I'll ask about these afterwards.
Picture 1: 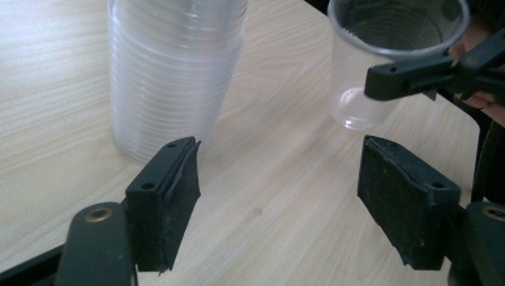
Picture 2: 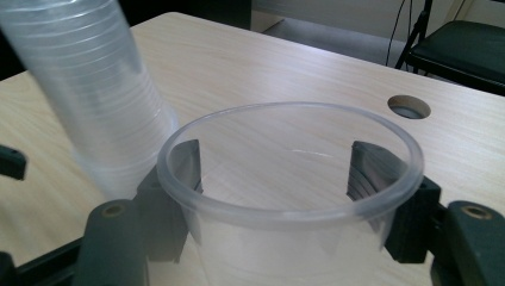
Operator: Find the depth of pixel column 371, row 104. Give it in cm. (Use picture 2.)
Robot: 33.2
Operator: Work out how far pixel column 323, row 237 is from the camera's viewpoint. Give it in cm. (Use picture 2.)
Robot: 6.1
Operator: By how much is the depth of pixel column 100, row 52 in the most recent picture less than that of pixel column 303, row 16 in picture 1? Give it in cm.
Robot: 33.0
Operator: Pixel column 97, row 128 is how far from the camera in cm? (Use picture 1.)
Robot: 19.8
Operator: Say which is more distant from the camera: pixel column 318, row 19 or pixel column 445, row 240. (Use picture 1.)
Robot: pixel column 318, row 19
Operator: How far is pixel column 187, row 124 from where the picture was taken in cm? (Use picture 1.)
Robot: 17.0
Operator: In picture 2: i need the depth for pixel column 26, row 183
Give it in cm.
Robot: 26.7
